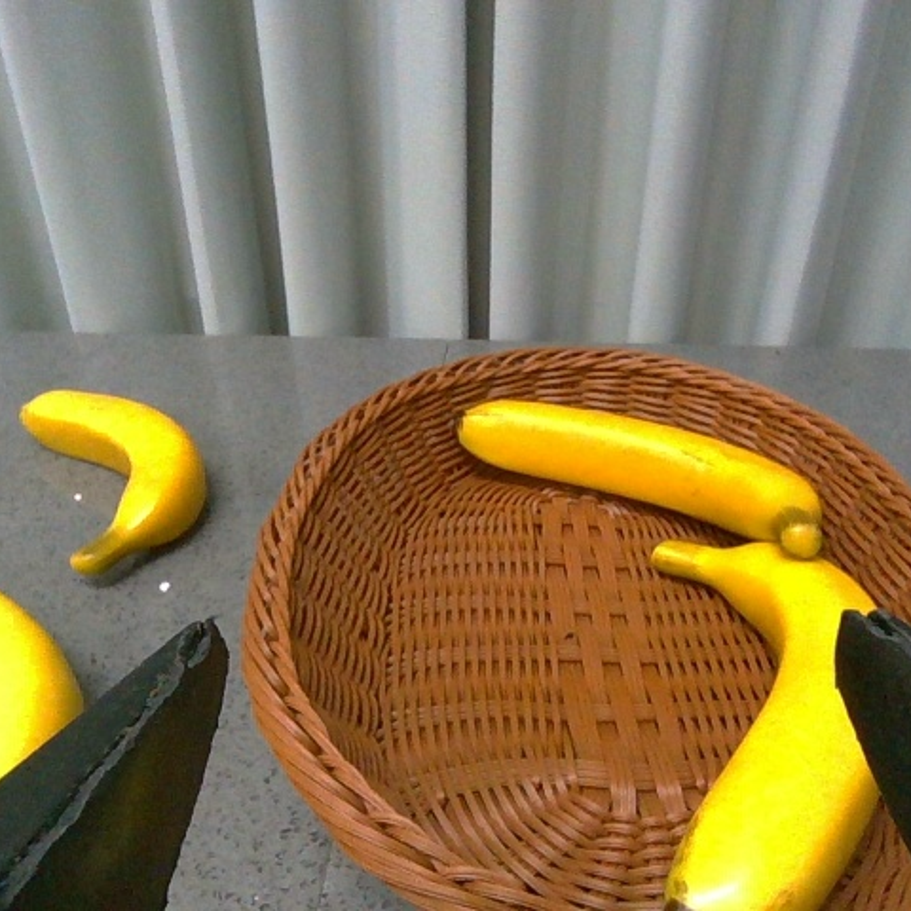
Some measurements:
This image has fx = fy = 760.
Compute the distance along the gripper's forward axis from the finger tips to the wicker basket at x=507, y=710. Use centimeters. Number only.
11.9
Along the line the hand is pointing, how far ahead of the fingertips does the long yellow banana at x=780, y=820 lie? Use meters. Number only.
0.045
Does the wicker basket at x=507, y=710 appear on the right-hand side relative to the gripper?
Yes
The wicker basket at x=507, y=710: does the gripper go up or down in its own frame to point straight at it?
down
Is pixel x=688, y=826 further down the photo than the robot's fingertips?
Yes
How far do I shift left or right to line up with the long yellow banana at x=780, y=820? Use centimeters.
7.7 to the right
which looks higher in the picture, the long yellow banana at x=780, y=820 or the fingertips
The fingertips
